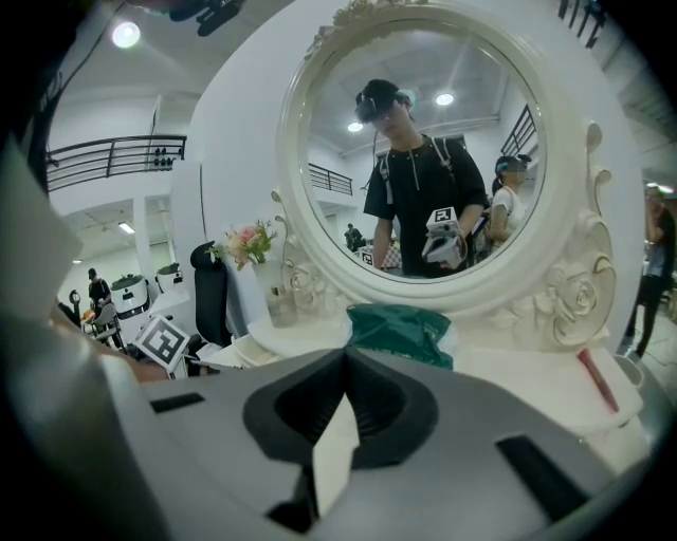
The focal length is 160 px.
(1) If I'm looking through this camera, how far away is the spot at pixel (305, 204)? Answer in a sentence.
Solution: Seen from the camera, the spot at pixel (305, 204) lies at a depth of 33.2 centimetres.
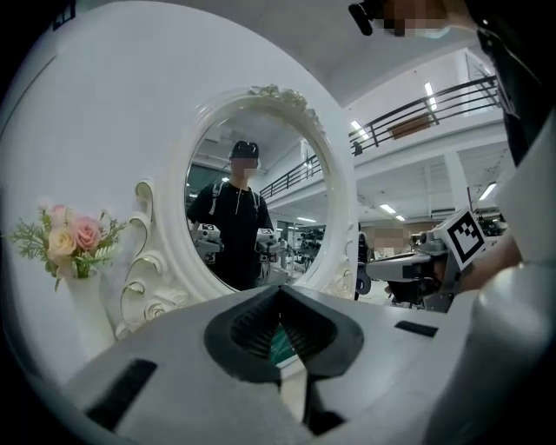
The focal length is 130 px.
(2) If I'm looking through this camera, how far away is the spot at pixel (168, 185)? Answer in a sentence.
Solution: Seen from the camera, the spot at pixel (168, 185) lies at a depth of 19.0 centimetres.
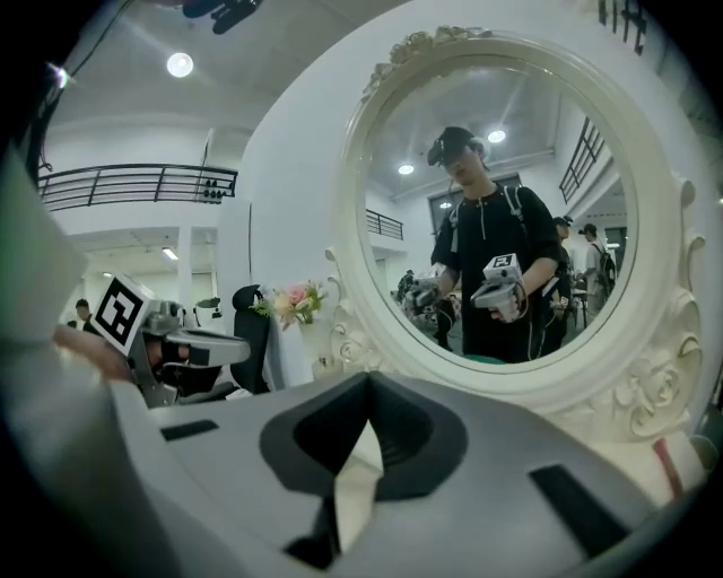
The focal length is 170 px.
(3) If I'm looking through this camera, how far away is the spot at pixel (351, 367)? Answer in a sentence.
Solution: Seen from the camera, the spot at pixel (351, 367) lies at a depth of 33.6 centimetres.
